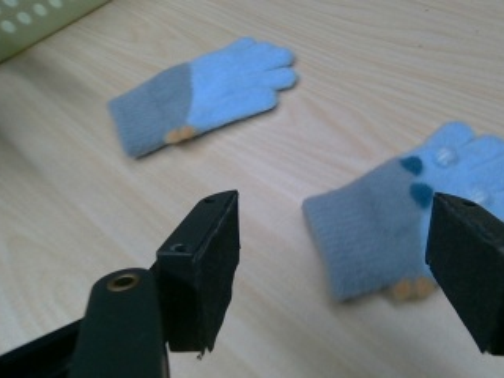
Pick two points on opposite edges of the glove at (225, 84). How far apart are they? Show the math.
Physical span ~ 13.2 cm
Endpoints: (117, 124), (292, 60)
Apparent span = sqrt((292 - 117)**2 + (124 - 60)**2) = 186 px
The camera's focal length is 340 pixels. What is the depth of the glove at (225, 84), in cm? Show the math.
Distance = focal length * physical span / apparent span = 340 * 13.2 / 186 = 24.1 cm
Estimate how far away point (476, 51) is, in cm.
25.2
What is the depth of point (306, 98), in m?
0.244
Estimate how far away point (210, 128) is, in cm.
22.8
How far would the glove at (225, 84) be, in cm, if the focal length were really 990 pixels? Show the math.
Distance = focal length * physical span / apparent span = 990 * 13.2 / 186 = 70.3 cm
